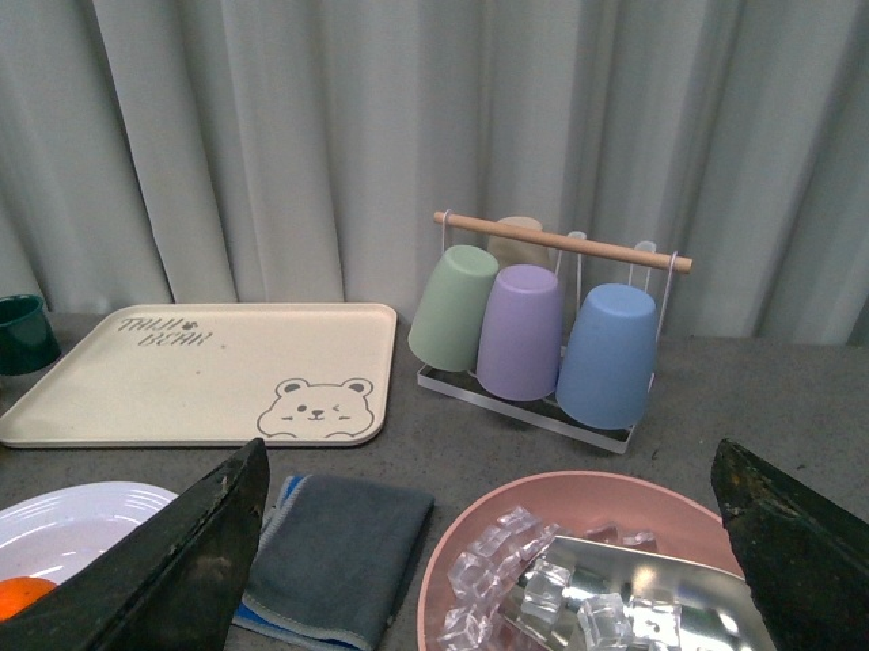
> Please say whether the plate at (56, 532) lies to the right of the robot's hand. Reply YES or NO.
NO
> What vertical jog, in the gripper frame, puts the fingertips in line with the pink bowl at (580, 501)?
down 19.8 cm
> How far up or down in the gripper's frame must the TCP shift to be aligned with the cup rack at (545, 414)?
down 25.9 cm
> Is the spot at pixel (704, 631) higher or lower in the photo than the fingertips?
lower
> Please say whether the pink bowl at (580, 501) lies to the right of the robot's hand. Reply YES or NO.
YES
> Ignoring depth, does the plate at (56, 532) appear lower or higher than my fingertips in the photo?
lower
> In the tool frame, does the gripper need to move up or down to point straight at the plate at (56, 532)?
down
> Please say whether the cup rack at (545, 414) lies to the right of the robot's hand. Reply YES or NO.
YES
